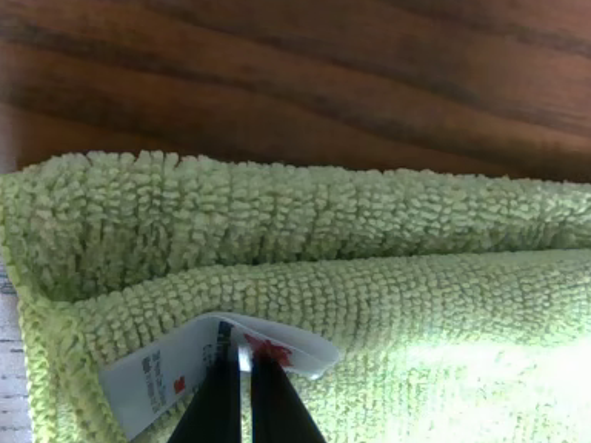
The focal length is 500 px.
From where the picture was taken, the surface at column 580, row 2 is about 4.0in away.
The distance between the lens and the surface at column 256, row 157 is 3.6in.
The surface at column 191, row 259 is at a depth of 3.3in.
The camera is separated from the surface at column 323, row 39 by 3.4in.
The distance between the camera and the surface at column 497, row 83 comes out to 4.0in.
